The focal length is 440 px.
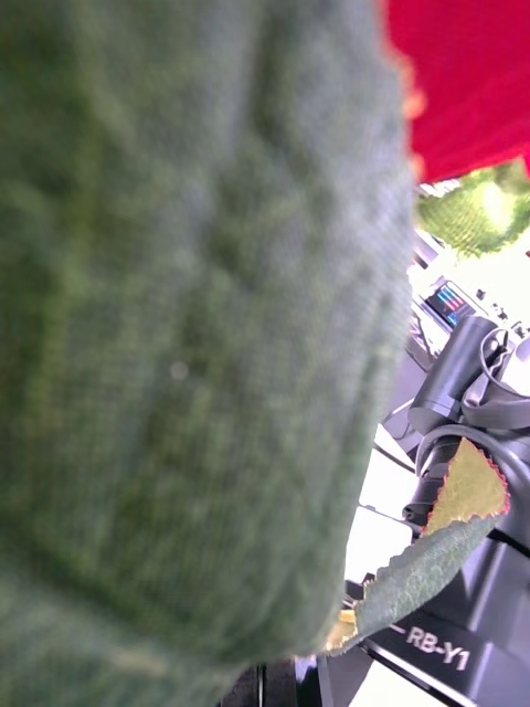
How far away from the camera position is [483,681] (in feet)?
0.58

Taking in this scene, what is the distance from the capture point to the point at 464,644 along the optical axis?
0.616 ft
